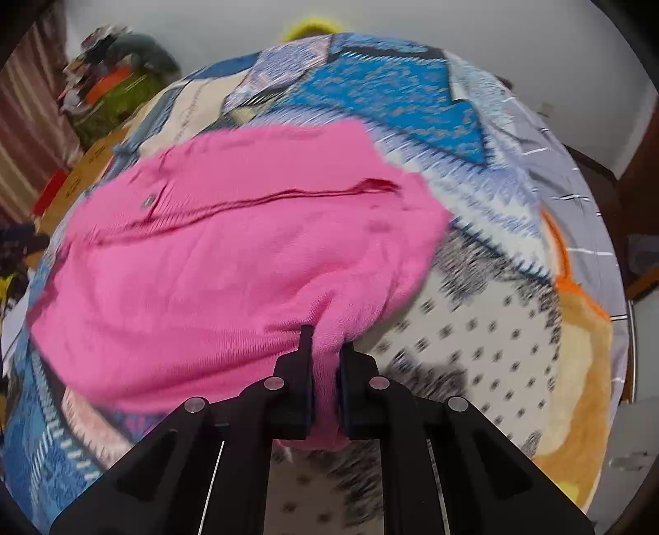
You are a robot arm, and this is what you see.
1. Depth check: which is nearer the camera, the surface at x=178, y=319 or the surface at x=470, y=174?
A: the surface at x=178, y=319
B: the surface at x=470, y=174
A
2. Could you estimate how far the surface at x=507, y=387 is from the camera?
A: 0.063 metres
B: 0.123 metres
B
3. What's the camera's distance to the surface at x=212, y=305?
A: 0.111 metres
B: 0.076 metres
A
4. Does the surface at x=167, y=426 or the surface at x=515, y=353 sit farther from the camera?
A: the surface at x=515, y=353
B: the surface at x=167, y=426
A
